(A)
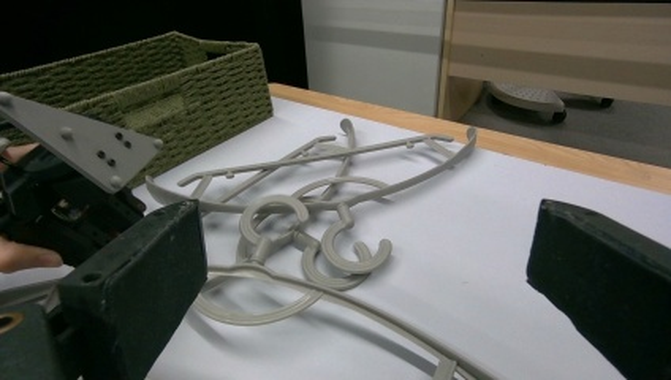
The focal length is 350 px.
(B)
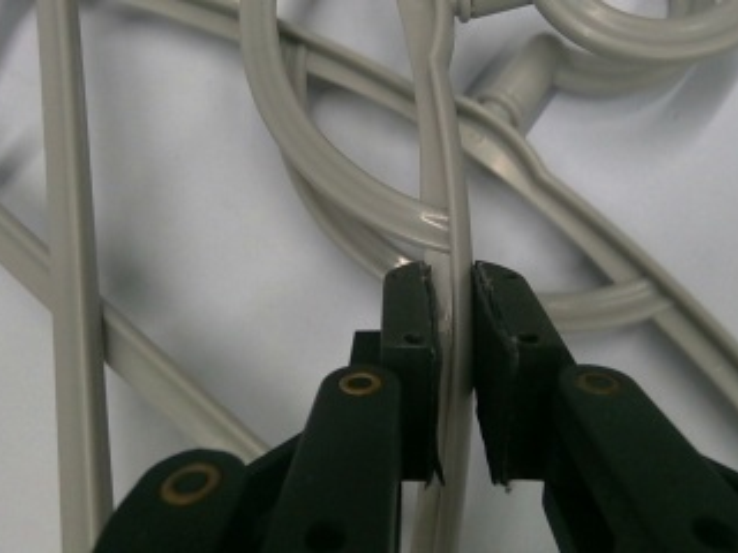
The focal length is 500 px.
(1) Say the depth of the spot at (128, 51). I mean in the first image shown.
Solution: ~0.616 m
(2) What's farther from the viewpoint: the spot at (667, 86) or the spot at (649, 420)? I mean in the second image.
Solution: the spot at (667, 86)
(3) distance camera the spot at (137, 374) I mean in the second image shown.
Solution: ~0.105 m
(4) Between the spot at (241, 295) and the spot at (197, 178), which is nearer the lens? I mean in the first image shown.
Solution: the spot at (241, 295)
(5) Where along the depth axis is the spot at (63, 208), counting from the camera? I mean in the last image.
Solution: ~0.113 m
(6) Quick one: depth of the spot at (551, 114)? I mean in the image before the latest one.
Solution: ~1.735 m
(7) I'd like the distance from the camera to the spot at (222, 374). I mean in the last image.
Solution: ~0.136 m
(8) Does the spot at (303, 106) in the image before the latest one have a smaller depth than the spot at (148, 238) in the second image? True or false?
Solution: false
